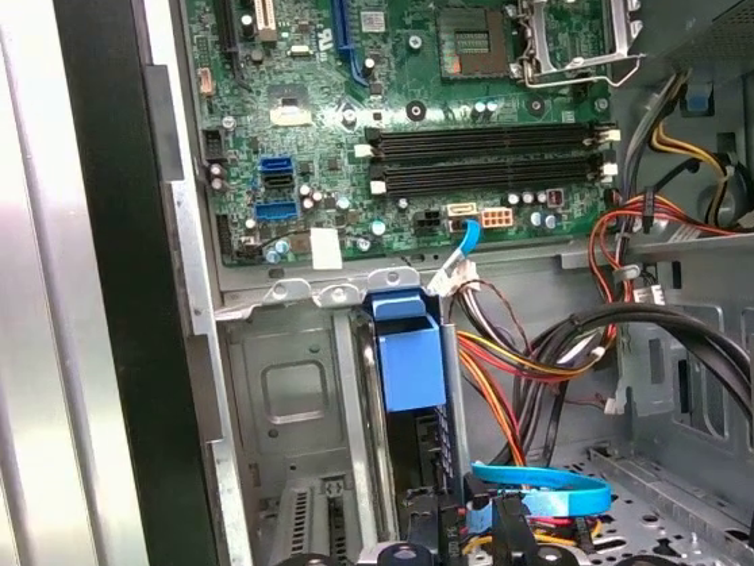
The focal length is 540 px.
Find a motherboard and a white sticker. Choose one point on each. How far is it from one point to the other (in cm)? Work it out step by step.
Motherboard: at (373, 120), depth ≈ 31.3 cm
White sticker: at (322, 238), depth ≈ 26.4 cm
Difference in the image plane ≈ 7.9 cm
Depth difference = 31.3 - 26.4 = 4.9 cm
Total distance = sqrt(difference in the image plane^2 + depth difference^2) = sqrt(7.9^2 + 4.9^2) = 9.3 cm
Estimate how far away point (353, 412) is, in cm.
18.3
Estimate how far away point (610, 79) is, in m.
0.327
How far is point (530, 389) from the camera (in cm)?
29.7
